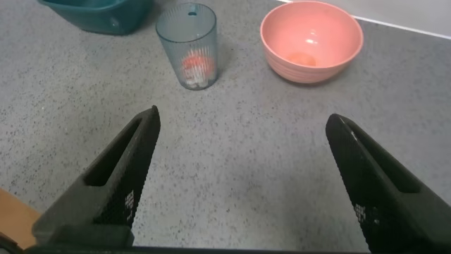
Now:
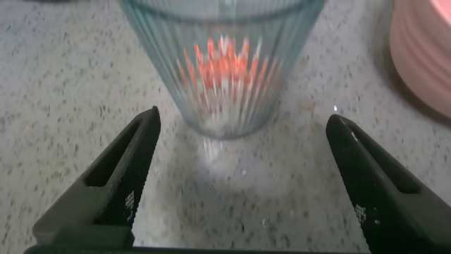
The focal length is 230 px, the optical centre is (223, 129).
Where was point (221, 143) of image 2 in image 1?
[194, 92]
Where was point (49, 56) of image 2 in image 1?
[120, 59]
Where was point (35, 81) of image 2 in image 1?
[115, 70]
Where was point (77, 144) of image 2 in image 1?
[134, 93]
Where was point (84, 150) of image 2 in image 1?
[138, 95]
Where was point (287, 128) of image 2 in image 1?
[222, 86]
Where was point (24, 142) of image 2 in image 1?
[113, 93]
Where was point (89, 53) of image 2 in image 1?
[138, 58]
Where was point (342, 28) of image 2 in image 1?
[257, 45]
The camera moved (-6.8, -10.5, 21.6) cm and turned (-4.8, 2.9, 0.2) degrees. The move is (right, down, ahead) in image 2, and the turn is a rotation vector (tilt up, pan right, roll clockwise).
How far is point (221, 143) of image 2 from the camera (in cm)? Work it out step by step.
Same point in image 1: (194, 92)
Lens distortion: small
Corrected for the turn = (194, 92) rotated by (4.8, -2.9, -0.2) degrees = (181, 72)
Shift in y = 72 − 143 = -71 px
Pixels from centre = 72 − 129 = -57 px
Depth = (focal length × move down − pixels from centre × move ahead) ÷ shift = (230 × (-10.5) − (-57) × 21.6) ÷ (-71) = (-2415 − (-1231.2)) ÷ (-71) = -1183.8 ÷ (-71) = 16.7 cm
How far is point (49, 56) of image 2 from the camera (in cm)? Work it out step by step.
Same point in image 1: (120, 59)
Lens distortion: small
Corrected for the turn = (120, 59) rotated by (4.8, -2.9, -0.2) degrees = (102, 36)
Shift in x = 102 − 49 = 53 px
Pixels from centre = 102 − 223 = -121 px
Depth = (focal length × move right − pixels from centre × move ahead) ÷ shift = (230 × (-6.8) − (-121) × 21.6) ÷ 53 = (-1564 − (-2613.6)) ÷ 53 = 1049.6 ÷ 53 = 19.8 cm
